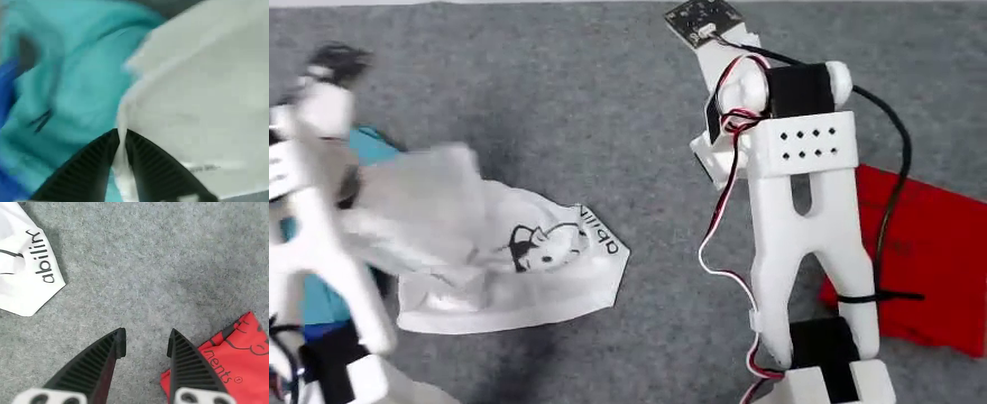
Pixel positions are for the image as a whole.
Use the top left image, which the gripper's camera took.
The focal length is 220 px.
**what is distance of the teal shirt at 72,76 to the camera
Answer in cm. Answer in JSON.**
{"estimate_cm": 17.2}

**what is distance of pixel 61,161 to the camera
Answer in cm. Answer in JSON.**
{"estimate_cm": 17.1}

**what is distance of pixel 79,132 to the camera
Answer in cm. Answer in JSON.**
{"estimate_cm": 17.4}

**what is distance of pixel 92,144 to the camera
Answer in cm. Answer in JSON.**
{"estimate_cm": 11.2}

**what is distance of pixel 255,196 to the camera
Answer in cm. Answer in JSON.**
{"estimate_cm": 22.5}

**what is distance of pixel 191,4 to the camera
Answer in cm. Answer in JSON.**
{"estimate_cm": 19.7}

